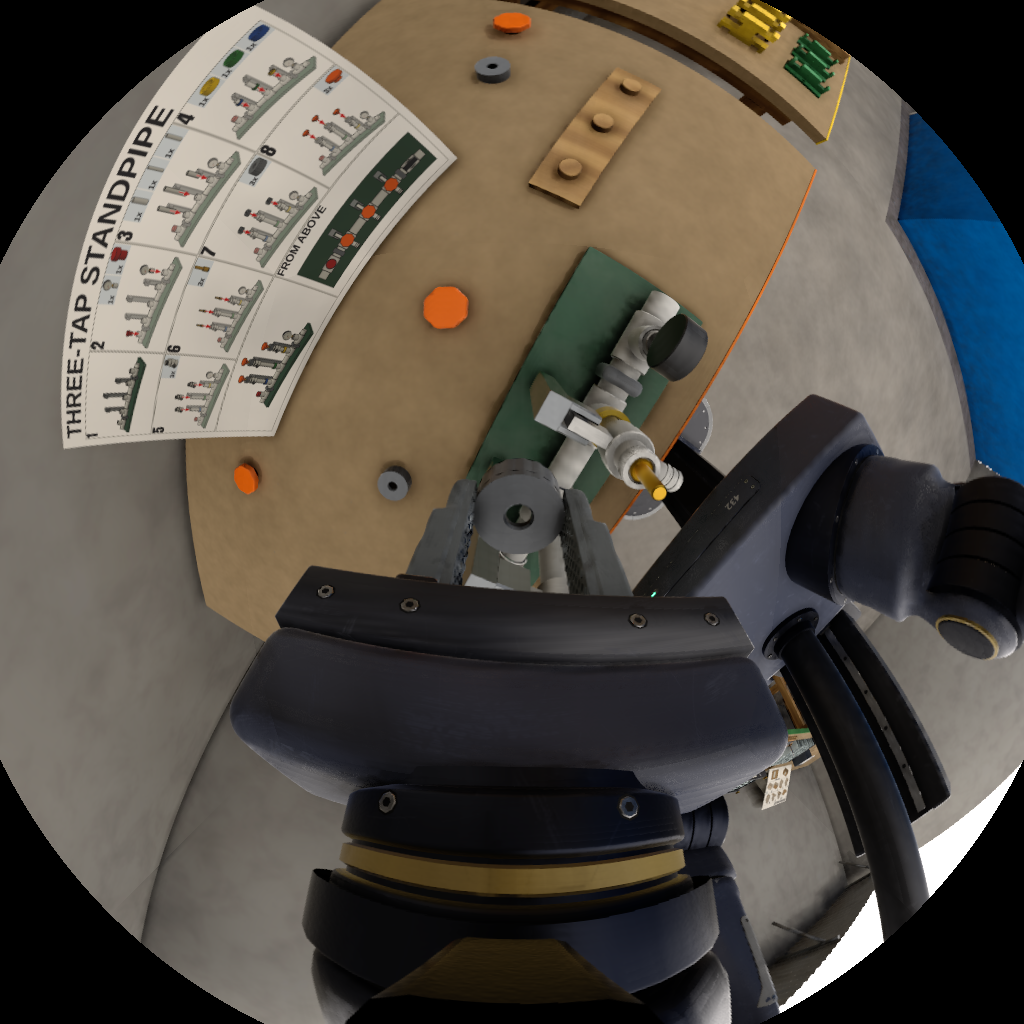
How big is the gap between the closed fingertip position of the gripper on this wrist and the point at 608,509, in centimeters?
30.1

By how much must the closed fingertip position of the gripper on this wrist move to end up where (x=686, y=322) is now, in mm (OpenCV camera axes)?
(120, -129, 31)

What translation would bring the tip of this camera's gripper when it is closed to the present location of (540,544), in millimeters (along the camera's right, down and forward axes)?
(10, 19, -7)

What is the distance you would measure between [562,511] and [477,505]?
3.7 cm

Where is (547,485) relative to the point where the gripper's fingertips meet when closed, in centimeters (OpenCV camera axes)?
(1.2, -0.7, -2.2)

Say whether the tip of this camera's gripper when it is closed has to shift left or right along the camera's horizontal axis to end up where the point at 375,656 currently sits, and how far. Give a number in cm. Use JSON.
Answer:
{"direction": "left", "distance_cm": 2.8}

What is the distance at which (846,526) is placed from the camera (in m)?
0.184

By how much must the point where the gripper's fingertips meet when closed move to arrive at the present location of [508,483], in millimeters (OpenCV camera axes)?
(-5, -7, -22)

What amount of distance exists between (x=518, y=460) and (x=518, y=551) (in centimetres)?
4.2

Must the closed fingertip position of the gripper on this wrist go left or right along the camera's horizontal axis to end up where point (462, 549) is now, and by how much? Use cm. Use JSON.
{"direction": "left", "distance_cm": 2.1}

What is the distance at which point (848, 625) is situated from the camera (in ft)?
0.933

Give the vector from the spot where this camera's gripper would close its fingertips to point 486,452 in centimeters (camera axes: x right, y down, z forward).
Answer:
(-3.2, -6.3, 22.2)

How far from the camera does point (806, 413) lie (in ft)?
0.784

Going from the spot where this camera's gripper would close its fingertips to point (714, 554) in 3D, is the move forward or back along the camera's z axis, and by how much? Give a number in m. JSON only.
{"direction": "forward", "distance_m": 0.107}

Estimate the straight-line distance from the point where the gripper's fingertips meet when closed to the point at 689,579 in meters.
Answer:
0.216

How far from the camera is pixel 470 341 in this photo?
1.118ft

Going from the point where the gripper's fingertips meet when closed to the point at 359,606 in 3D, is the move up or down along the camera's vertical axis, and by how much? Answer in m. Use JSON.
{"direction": "down", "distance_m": 0.025}

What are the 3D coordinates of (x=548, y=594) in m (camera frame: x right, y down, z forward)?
(0.008, 0.019, 0.077)

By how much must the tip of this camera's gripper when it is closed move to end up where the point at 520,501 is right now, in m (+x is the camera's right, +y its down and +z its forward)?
(0.000, 0.000, -0.018)

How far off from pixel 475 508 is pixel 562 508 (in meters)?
0.038
